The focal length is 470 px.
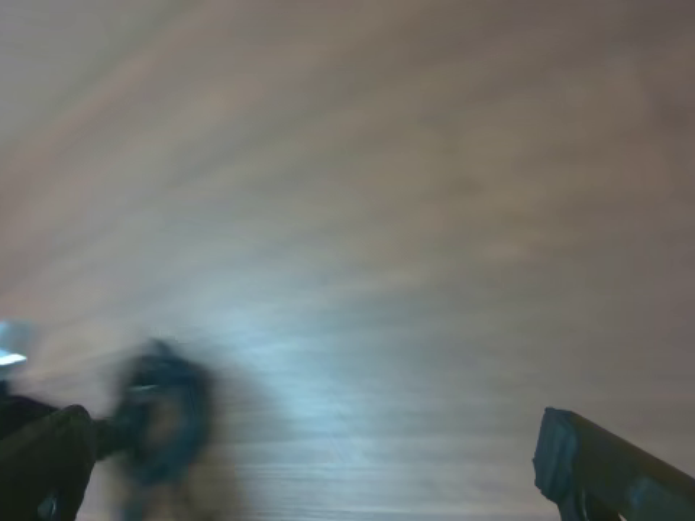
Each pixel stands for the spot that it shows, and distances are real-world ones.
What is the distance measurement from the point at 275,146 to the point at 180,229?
0.119 m

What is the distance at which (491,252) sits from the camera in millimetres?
263

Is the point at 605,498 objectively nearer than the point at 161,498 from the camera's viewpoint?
Yes

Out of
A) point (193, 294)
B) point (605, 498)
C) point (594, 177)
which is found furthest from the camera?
point (193, 294)

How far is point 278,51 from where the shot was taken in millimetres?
416

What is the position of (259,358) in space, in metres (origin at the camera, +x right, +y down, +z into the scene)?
(-0.062, 0.069, 0.327)

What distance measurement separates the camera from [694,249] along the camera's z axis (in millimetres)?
215

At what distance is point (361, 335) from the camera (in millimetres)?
290

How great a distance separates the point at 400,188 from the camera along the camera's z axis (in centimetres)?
30.6

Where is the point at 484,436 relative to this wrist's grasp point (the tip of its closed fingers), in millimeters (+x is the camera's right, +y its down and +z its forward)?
(73, 53, 143)

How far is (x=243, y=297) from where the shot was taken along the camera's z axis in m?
0.352

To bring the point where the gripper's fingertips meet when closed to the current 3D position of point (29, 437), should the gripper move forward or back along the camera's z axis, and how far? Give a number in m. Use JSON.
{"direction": "back", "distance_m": 0.022}

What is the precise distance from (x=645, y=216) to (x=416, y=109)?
0.503 feet

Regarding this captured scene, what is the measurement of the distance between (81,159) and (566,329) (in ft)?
1.887

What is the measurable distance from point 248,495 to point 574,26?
34.7cm

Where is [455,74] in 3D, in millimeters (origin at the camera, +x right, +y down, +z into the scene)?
(70, -121, 309)

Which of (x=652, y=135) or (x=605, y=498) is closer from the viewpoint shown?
(x=605, y=498)

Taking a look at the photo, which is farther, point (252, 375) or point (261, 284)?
point (261, 284)

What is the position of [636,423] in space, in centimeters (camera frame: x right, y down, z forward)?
(12.4, 7.0, 20.8)

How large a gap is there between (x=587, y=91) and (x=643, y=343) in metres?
0.137

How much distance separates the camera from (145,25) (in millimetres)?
543

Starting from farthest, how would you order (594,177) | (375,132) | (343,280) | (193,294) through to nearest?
(193,294) > (375,132) > (343,280) > (594,177)

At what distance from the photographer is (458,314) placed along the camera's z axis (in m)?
0.262

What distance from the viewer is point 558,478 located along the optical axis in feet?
0.304

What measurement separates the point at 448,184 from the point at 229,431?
22.1cm

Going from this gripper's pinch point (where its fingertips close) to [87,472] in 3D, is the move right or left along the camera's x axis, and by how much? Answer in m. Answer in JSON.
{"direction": "left", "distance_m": 0.046}

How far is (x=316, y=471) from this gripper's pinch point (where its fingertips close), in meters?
0.206
